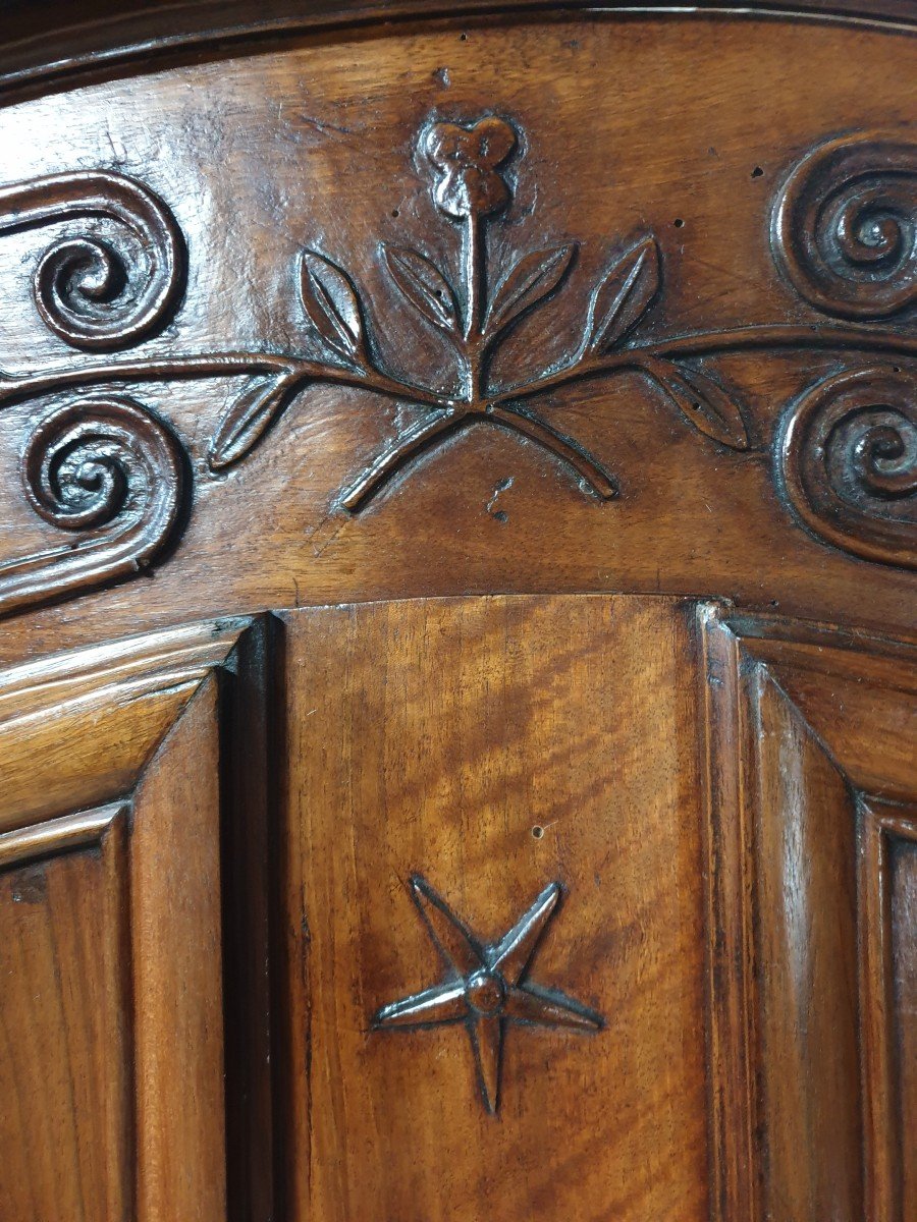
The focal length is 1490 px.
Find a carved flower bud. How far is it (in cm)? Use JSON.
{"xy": [471, 166], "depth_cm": 46.0}
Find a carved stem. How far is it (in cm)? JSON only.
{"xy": [472, 303], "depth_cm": 46.2}
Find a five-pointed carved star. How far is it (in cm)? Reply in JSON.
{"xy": [485, 985], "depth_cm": 45.6}
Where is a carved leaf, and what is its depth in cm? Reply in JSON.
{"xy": [624, 295], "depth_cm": 46.1}
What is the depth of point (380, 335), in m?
0.465
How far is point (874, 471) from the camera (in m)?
0.458
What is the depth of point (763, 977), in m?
0.447
